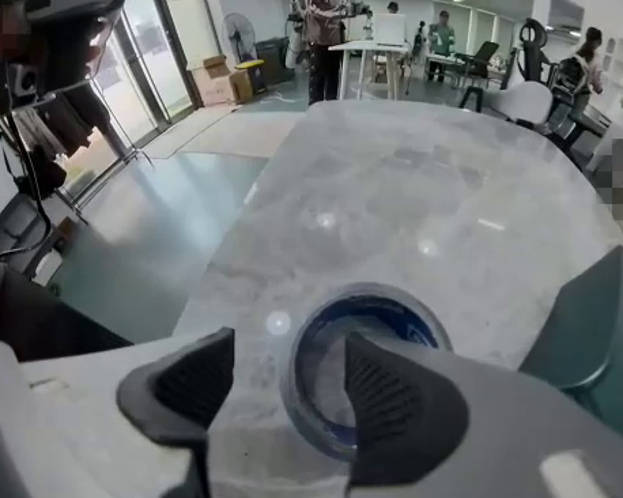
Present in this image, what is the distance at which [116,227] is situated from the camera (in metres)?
1.353

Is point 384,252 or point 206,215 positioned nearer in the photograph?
point 384,252

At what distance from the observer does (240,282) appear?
0.694 ft

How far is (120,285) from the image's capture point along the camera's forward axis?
1063mm

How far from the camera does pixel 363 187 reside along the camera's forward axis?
0.281 meters

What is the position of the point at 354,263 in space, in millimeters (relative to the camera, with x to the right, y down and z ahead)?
(46, 15, 220)

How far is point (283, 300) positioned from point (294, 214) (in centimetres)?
11.2

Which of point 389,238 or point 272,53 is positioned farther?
point 272,53

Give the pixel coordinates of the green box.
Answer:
[614,332]

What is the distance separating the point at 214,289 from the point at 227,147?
223.4 cm

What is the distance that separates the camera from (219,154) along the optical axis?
74.19 inches

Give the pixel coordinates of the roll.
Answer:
(376, 321)

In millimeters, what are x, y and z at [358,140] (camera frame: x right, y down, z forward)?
(90, -198, 348)

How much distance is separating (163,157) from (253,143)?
118.3 cm

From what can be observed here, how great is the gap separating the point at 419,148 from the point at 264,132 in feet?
7.297

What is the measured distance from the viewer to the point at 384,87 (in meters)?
1.466

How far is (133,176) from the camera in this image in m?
1.797

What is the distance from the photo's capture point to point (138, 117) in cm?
199.9

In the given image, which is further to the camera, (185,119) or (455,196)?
(185,119)
